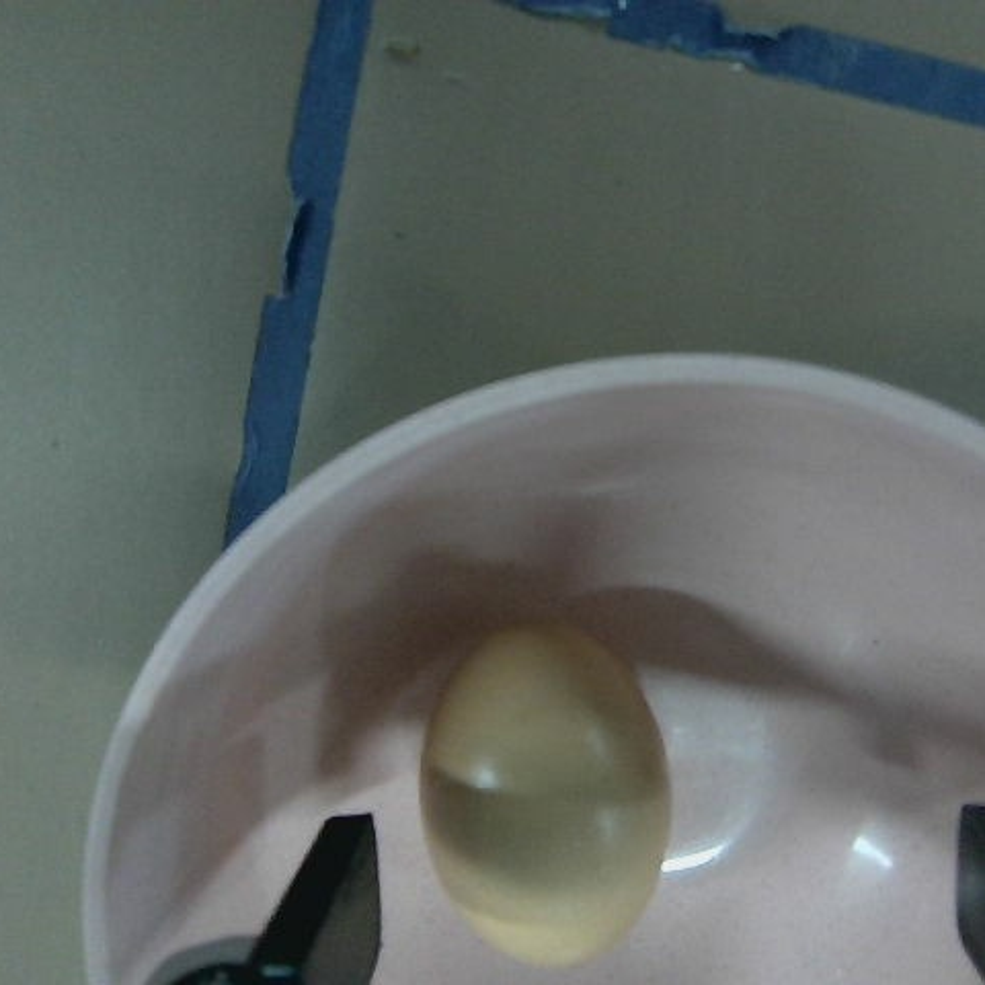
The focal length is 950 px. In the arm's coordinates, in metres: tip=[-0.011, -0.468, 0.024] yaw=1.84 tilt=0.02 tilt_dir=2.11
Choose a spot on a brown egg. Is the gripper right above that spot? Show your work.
Brown egg: pixel (544, 821)
Spot straight below the gripper: (660, 837)
Error right in the image ≈ -0.018 m
Error up in the image ≈ 0.008 m
Image right, in the arm's axes = (cos(yaw), sin(yaw)) = (cos(1.84), sin(1.84)) = (-0.266, 0.964)
Image up, in the arm's axes = (-sin(yaw), cos(yaw)) = (-0.964, -0.266)
Move = error right × image right + error up × image up = -0.018 × (-0.266, 0.964) + 0.008 × (-0.964, -0.266) = (-0.003, -0.019) m
New position = tip + move = (-0.011, -0.468) + (-0.003, -0.019) = (-0.014, -0.487) m
Distance to move = √((-0.003)² + (-0.019)²) = 0.019 m
Lined up (within 0.02 m)? 0.019 < 0.02, so yes
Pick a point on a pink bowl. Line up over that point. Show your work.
Pink bowl: pixel (846, 534)
Spot straight below the gripper: (660, 837)
Error right in the image ≈ 0.032 m
Error up in the image ≈ 0.050 m
Image right, in the arm's axes = (cos(yaw), sin(yaw)) = (cos(1.84), sin(1.84)) = (-0.266, 0.964)
Image up, in the arm's axes = (-sin(yaw), cos(yaw)) = (-0.964, -0.266)
Move = error right × image right + error up × image up = 0.032 × (-0.266, 0.964) + 0.050 × (-0.964, -0.266) = (-0.057, 0.018) m
New position = tip + move = (-0.011, -0.468) + (-0.057, 0.018) = (-0.068, -0.450) m
Distance to move = √((-0.057)² + 0.018²) = 0.060 m
Lined up before moving (within 0.02 m)? 0.060 ≥ 0.02, so no
